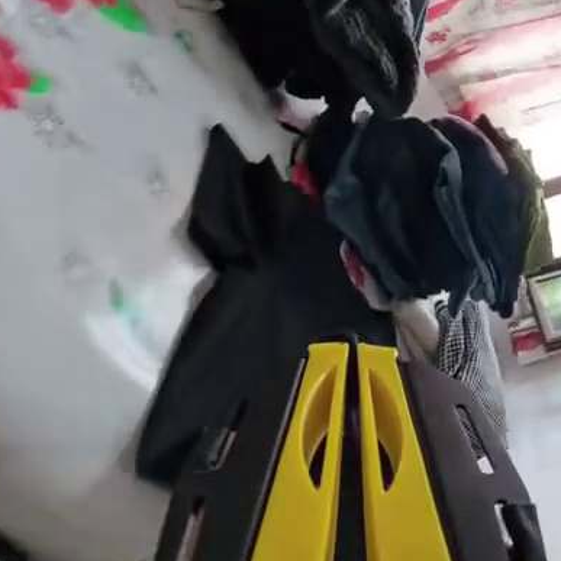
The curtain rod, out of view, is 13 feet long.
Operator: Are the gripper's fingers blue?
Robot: No, they're yellow
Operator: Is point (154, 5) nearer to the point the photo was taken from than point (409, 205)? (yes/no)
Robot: Yes
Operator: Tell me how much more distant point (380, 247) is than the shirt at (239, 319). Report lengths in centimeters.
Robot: Approx. 48 centimeters
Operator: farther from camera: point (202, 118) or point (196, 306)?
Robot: Point (202, 118)
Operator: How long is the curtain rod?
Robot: The curtain rod is 13 feet long.
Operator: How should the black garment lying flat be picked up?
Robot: Pinch a fold gently and lift slowly
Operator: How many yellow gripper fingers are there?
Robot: Two
